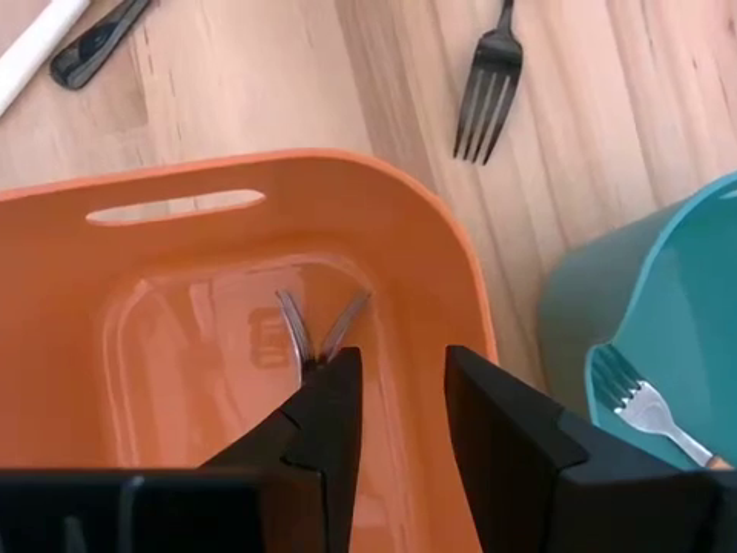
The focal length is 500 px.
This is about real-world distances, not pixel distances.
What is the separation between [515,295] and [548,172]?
0.069 meters

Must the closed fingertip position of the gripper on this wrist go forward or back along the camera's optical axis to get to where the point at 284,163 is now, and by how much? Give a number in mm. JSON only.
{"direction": "forward", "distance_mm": 39}

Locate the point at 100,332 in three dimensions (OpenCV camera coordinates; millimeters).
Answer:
(-136, 28, 250)

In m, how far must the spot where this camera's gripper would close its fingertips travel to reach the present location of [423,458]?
0.162

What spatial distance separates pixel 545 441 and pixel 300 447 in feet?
0.105

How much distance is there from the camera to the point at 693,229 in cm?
26.6

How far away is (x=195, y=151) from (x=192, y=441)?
0.151 meters

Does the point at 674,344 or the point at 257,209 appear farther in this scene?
the point at 674,344

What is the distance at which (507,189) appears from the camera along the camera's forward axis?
269mm

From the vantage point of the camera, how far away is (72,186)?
5.56 inches

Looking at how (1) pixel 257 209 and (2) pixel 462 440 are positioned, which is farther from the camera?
(1) pixel 257 209

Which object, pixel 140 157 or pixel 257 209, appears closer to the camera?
pixel 257 209

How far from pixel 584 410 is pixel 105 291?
22.7cm

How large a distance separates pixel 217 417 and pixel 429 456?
4.31 inches

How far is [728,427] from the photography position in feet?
0.888

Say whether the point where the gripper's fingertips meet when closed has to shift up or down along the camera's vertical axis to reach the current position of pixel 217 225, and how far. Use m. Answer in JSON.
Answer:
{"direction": "up", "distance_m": 0.040}

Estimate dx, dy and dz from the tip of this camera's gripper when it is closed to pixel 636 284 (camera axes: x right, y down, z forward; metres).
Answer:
(0.072, -0.016, 0.042)

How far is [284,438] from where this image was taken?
6.5 cm

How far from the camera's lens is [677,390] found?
270 mm

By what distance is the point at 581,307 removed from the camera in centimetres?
19.9

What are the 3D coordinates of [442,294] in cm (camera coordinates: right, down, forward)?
(2.6, 0.6, 17.7)

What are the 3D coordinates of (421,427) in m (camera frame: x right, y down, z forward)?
(0.026, 0.076, 0.250)

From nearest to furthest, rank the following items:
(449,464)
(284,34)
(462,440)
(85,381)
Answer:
(462,440)
(449,464)
(85,381)
(284,34)

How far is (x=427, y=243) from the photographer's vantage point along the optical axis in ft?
0.560

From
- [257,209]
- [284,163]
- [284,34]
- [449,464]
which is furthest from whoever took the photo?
[284,34]

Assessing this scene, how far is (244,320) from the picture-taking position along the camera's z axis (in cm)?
25.7

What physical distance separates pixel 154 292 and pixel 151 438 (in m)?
0.075
